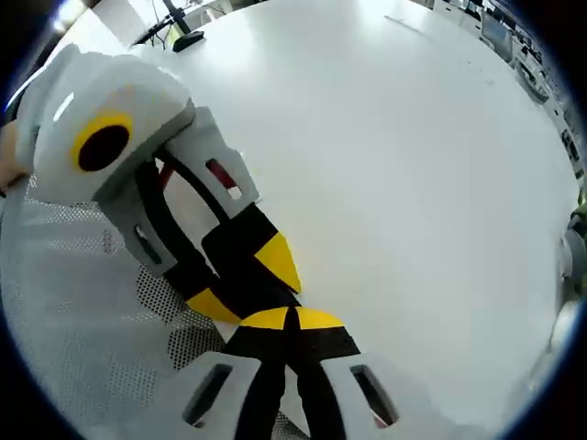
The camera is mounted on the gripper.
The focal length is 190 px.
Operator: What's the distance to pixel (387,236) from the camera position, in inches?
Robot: 5.3
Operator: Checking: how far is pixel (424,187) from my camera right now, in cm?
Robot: 13.7
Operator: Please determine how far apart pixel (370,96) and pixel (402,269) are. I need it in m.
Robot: 0.176
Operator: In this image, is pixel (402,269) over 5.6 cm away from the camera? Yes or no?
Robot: yes
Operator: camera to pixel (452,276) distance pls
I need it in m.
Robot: 0.117
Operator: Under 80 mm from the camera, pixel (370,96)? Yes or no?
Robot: no
